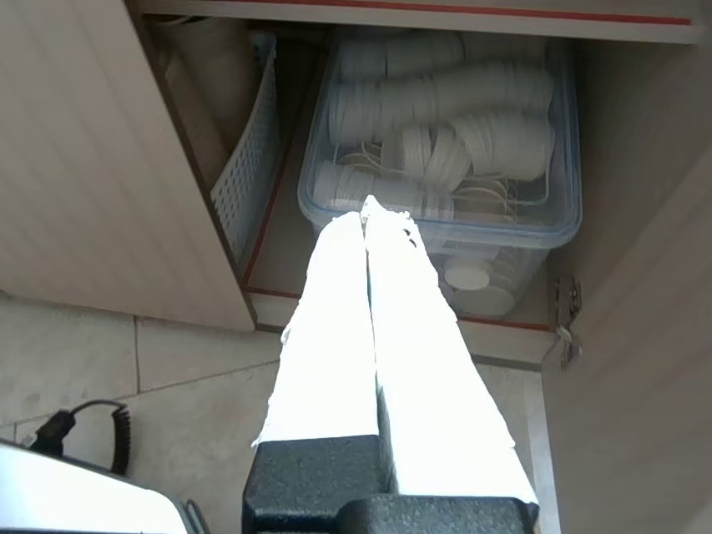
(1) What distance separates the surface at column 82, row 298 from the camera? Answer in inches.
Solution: 30.7
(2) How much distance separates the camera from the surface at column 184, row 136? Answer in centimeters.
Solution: 44.8
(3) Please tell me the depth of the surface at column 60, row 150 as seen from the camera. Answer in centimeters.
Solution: 46.9
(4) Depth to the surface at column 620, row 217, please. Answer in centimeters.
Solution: 53.0
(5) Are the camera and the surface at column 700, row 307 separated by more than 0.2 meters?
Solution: Yes
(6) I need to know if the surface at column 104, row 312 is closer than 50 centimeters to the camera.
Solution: No
